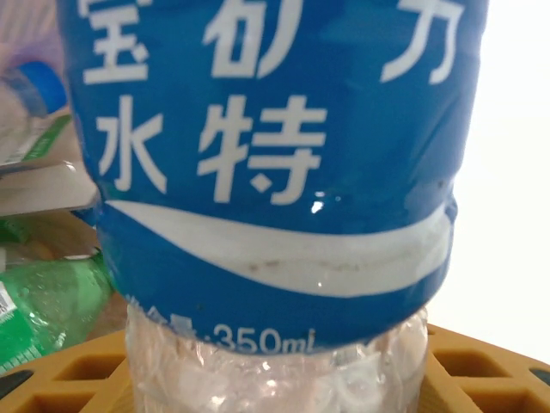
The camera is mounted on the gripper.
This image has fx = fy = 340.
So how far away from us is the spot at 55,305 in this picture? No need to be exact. Around 16 cm.
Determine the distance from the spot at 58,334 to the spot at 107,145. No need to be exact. Roughly 14 cm.
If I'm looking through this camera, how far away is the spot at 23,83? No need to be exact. Estimated at 20 cm.
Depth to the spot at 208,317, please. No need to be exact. The spot at 208,317 sits about 6 cm away.
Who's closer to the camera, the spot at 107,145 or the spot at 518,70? Pretty sure it's the spot at 107,145.
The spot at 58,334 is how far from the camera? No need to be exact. It's 16 cm away.
